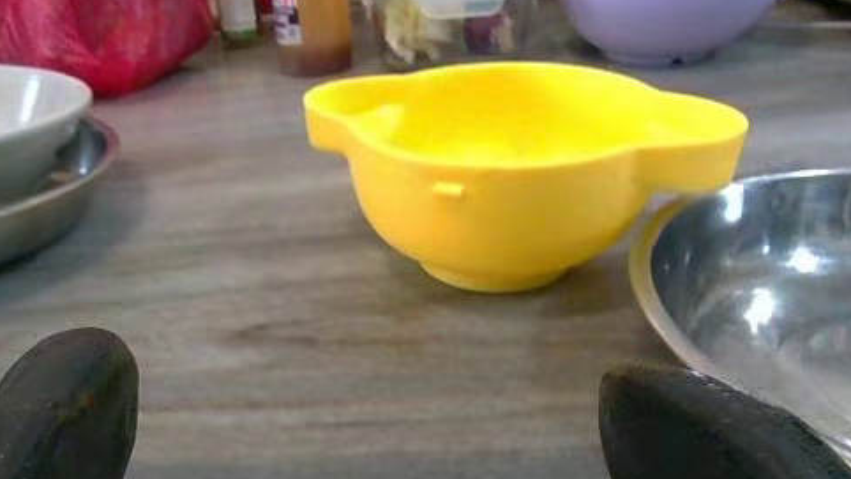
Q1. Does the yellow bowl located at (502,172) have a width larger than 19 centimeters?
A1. No

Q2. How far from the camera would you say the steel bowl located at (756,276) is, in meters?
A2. Estimated at 0.219 meters.

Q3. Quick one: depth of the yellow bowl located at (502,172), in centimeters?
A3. It's about 19.6 centimeters away.

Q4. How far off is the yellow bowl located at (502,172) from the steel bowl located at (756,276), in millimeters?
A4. Around 92 millimeters.

